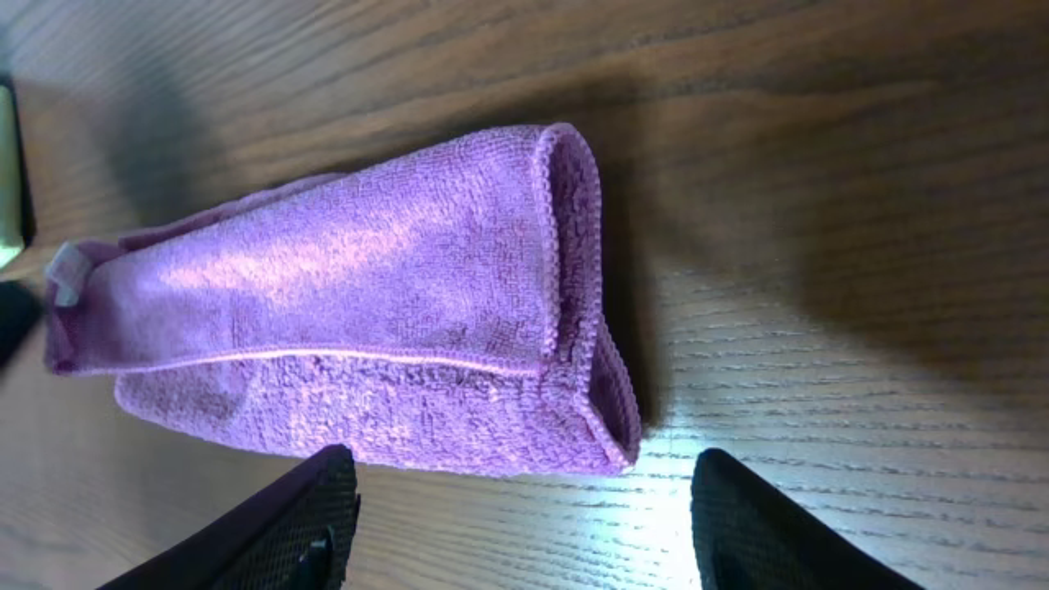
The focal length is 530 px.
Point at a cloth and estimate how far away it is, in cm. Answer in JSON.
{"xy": [358, 312], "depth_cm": 18.0}
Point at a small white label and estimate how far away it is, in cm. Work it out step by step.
Pixel: (71, 264)
Edges: (54, 304), (78, 250)
Size in the image = √((78 - 54)² + (304 - 250)²) = 59 px
True size ≈ 3.0 cm
Depth = focal length · true size / size in the image = 530 · 3.0 / 59 = 26.9 cm
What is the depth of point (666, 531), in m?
0.150
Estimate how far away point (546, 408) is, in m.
0.141
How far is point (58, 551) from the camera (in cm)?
43.0
